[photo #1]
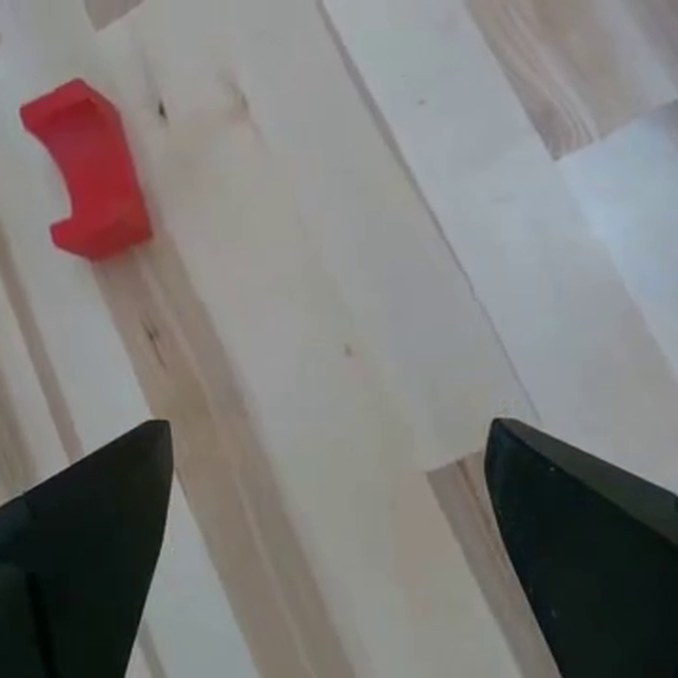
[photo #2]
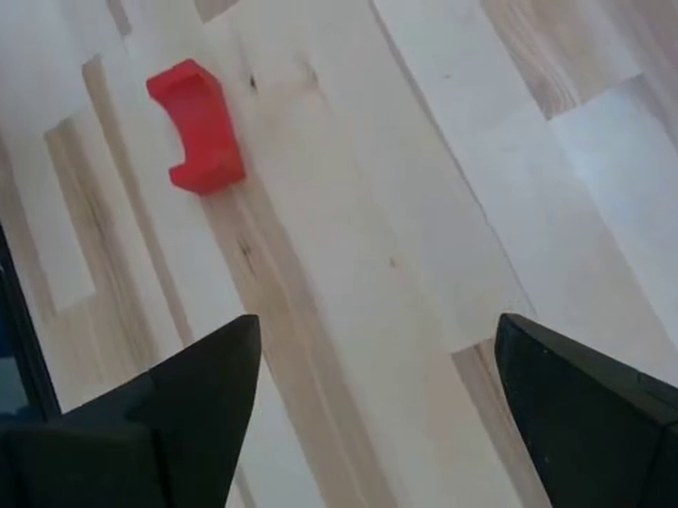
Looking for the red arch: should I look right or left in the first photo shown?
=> Left.
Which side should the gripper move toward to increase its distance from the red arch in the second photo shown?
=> Right.
